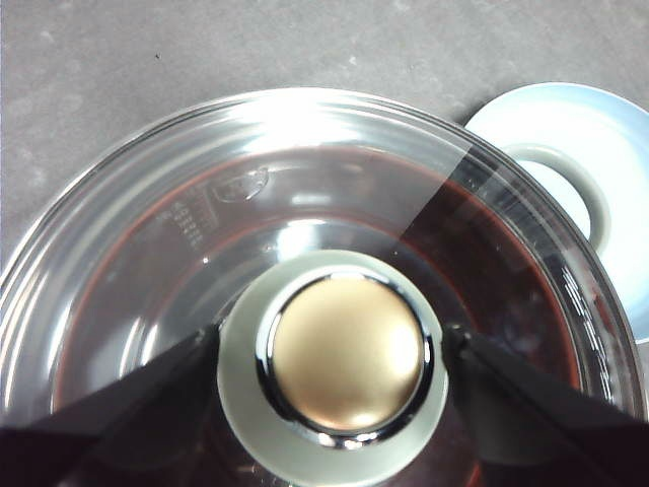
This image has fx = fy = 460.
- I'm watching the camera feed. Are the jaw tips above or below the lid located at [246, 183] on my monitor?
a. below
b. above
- a
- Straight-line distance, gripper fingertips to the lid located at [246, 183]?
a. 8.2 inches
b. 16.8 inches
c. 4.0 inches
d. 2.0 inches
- c
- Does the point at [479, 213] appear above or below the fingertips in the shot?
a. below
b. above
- b
